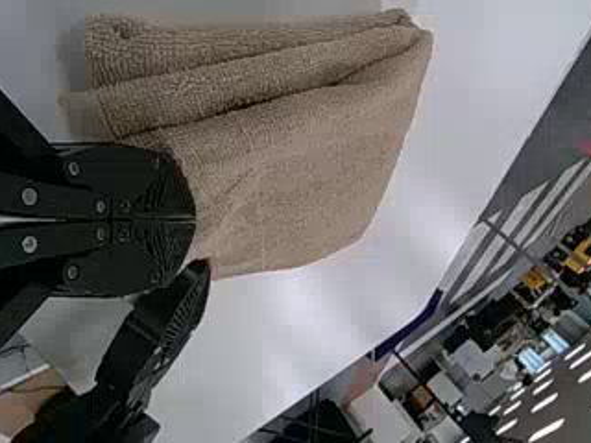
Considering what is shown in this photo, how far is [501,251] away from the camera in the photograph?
5302 millimetres

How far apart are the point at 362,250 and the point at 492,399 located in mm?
8634

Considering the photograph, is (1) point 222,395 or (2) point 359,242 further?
(1) point 222,395

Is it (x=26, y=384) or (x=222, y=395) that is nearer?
(x=222, y=395)

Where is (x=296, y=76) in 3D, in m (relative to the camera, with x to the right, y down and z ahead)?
(0.001, -0.079, 0.219)

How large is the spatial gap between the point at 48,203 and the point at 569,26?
1.612 feet

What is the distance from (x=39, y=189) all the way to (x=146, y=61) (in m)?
0.089

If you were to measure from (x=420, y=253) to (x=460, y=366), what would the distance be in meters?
8.217

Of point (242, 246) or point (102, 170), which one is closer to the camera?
point (102, 170)

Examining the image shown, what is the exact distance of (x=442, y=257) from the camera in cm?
70.4

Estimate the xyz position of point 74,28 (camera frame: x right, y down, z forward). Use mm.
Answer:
(-84, -74, 160)

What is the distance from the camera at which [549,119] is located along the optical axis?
9.998ft

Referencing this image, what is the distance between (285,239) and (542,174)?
457.3 cm

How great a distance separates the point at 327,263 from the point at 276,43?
0.266m

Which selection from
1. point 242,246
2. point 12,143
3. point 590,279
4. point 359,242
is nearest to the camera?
point 12,143

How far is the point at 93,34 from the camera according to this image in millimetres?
163

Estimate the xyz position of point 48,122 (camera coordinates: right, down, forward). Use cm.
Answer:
(-10.5, -4.2, 17.8)

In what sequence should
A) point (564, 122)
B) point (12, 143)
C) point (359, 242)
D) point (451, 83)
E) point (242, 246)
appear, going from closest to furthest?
point (12, 143), point (242, 246), point (451, 83), point (359, 242), point (564, 122)

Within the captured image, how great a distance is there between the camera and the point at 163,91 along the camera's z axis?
0.610 feet

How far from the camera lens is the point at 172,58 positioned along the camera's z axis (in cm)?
18.6

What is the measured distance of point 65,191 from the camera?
4.94 inches

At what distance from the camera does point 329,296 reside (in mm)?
504

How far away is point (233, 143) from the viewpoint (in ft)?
0.681
